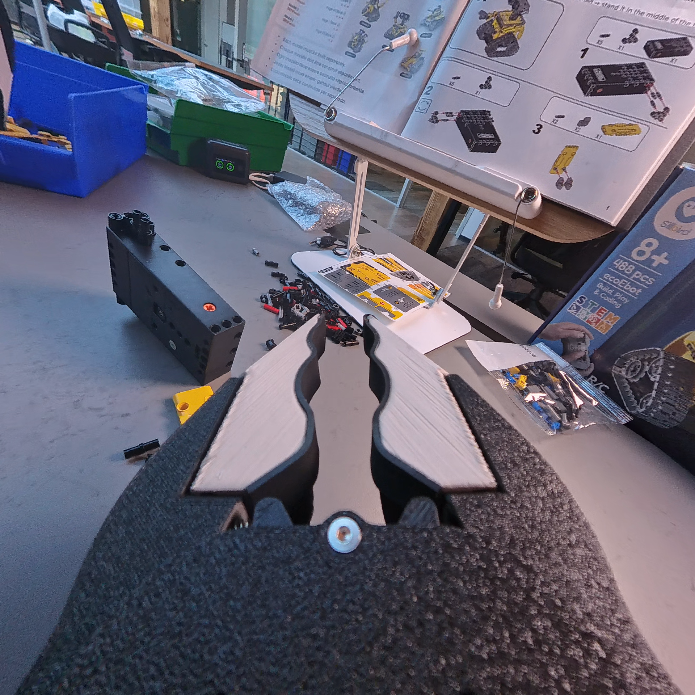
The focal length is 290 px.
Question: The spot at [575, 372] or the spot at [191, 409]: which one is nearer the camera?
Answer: the spot at [191, 409]

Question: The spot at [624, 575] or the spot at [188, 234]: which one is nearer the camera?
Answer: the spot at [624, 575]

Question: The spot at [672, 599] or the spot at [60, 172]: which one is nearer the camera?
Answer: the spot at [672, 599]

